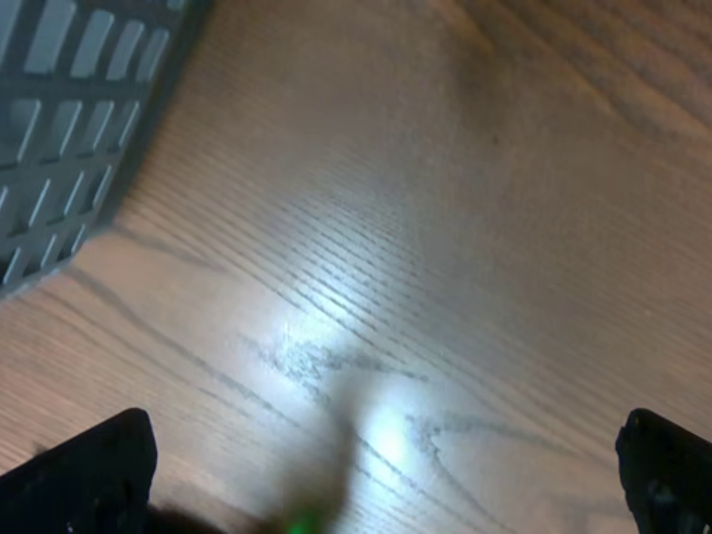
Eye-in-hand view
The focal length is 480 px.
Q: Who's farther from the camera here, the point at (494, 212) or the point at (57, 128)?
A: point at (494, 212)
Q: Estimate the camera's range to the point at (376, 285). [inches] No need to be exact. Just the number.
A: 12
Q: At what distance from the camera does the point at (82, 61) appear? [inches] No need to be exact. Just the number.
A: 7
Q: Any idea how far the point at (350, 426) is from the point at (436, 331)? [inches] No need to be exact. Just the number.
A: 4
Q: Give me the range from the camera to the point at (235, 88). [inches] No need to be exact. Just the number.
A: 11
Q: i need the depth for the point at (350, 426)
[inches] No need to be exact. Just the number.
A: 13
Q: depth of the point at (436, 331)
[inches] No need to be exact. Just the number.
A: 12
